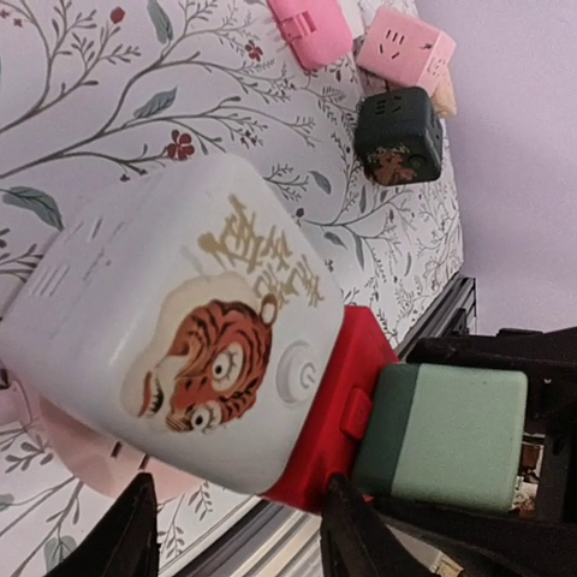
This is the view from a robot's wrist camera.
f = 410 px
For someone standing behind the camera and looking the same way, is the black cube at (x=399, y=132) to their left or right?
[a] right
[b] left
a
If the photo were flipped vertically, which side would the black cube at (x=399, y=132) be on, left or right?
[a] left
[b] right
b
Suppose the pale pink plug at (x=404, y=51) moved straight down the image without any sideways drift. Would it end up in the left half of the frame?
[a] no
[b] yes
a
